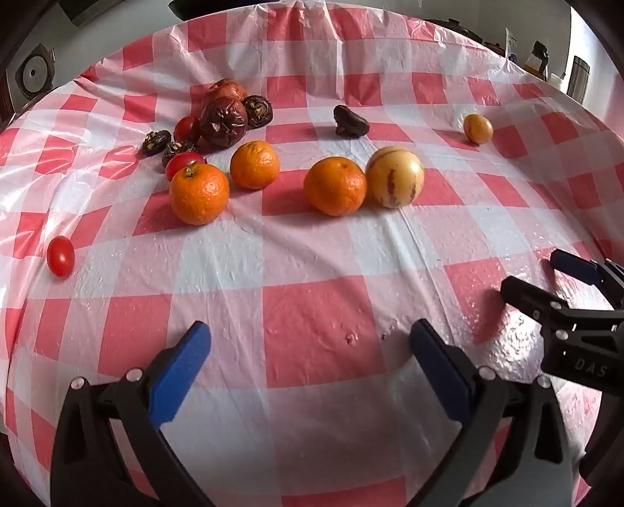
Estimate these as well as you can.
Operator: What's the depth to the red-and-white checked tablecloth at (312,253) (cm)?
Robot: It's about 14.7 centimetres away.
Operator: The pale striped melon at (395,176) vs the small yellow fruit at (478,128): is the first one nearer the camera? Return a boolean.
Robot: true
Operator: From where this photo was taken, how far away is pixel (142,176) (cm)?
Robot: It's about 21.5 centimetres away.
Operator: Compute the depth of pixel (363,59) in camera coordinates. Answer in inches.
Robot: I'd say 9.9 inches.
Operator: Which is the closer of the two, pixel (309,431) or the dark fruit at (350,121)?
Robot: It looks like pixel (309,431) is nearer.
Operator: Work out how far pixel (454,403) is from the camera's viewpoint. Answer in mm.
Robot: 62 millimetres from the camera.
